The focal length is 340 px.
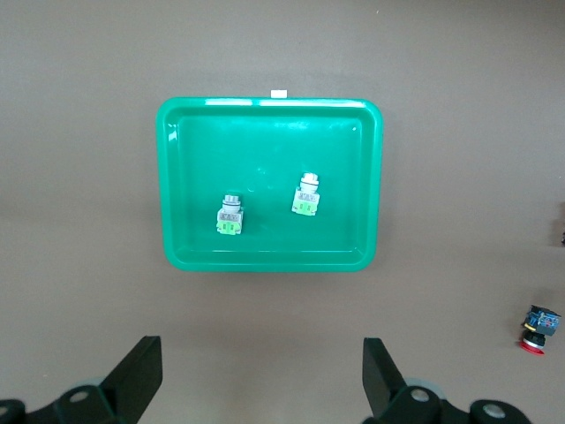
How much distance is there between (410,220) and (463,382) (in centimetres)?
32.9

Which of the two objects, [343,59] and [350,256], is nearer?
[343,59]

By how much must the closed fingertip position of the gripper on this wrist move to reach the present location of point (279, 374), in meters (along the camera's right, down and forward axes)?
(0.000, 0.222, 0.449)

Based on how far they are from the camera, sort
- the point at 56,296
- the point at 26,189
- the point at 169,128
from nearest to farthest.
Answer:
the point at 169,128 → the point at 26,189 → the point at 56,296

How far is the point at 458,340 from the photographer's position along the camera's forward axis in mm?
606

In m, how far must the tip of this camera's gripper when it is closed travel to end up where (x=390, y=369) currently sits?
0.07

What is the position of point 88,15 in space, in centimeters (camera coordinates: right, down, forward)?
(-28.5, -29.0, 49.1)

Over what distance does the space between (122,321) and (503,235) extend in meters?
0.67

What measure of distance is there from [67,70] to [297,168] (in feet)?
1.23

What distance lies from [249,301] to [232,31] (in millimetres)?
426

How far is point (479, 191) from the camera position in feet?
1.81

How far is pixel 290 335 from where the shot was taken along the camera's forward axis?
598 millimetres

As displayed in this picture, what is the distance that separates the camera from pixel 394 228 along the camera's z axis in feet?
1.84

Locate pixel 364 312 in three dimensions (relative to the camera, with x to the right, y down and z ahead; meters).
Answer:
(0.137, 0.167, 0.591)

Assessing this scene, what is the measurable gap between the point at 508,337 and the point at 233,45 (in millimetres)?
676

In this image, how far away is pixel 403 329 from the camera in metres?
0.60

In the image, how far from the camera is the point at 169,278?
0.57 m

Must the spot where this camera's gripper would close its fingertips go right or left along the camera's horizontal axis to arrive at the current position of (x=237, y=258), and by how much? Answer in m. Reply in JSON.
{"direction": "left", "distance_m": 0.068}

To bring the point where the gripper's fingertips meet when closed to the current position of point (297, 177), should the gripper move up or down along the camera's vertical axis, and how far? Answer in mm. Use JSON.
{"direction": "up", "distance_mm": 122}

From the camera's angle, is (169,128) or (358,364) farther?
(358,364)

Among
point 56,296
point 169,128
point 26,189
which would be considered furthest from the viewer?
point 56,296

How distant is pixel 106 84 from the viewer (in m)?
0.51

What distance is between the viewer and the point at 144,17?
19.40 inches

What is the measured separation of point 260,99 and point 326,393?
0.52 m

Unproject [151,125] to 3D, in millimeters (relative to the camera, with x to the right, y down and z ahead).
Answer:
(-206, -138, 523)

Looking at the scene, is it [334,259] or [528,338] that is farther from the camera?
[528,338]

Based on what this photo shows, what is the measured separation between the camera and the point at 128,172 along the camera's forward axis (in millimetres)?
537
